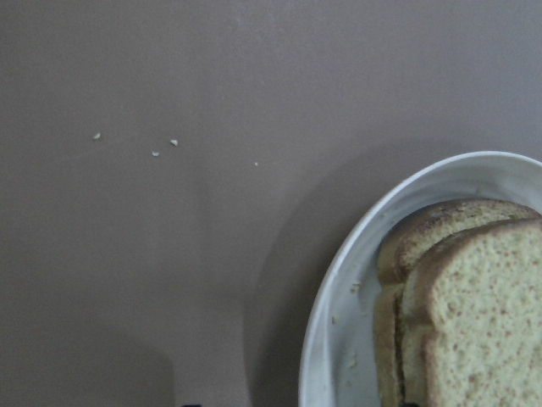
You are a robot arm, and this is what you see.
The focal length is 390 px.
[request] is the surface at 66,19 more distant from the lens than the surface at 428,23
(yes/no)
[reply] no
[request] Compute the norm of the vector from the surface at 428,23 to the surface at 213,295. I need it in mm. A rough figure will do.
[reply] 174
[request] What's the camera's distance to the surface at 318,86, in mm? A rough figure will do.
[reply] 182
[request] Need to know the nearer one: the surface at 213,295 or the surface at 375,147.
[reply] surface at 213,295
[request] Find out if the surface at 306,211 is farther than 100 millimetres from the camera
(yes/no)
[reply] yes
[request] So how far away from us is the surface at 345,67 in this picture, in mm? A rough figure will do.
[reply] 187
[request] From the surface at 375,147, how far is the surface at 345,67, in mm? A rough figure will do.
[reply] 40
